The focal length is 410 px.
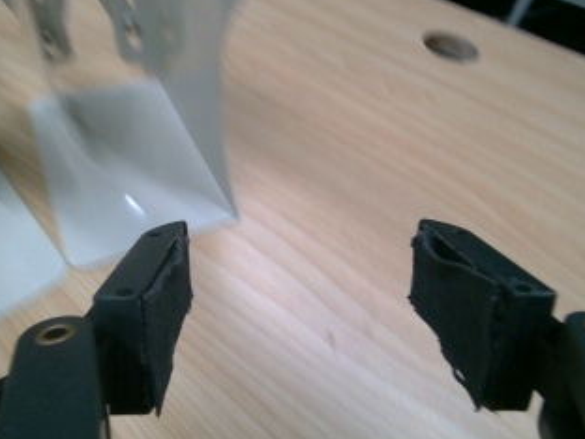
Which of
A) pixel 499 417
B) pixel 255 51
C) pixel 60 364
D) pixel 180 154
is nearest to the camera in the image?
pixel 60 364

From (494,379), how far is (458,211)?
180mm

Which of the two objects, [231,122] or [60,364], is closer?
[60,364]

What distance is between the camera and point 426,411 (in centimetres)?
16.9

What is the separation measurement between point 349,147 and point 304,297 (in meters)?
0.111

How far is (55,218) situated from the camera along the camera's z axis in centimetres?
19.6

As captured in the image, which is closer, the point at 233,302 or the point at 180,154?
the point at 233,302

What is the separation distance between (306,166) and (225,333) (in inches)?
4.45

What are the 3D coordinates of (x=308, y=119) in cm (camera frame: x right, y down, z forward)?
(1.0, -6.7, 27.3)

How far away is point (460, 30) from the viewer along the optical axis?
38.3cm

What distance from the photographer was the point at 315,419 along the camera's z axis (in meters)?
0.161

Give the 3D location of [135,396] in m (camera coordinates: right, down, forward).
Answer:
(-0.027, 0.030, 0.068)

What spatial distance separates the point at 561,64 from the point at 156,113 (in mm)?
347

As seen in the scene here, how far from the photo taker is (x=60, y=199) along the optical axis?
20.3 cm

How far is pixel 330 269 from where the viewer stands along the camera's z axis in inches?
8.01

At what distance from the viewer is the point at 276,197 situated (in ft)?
0.741

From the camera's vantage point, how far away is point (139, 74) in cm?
27.6

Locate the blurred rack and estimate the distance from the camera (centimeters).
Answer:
[150, 136], 24.1 centimeters
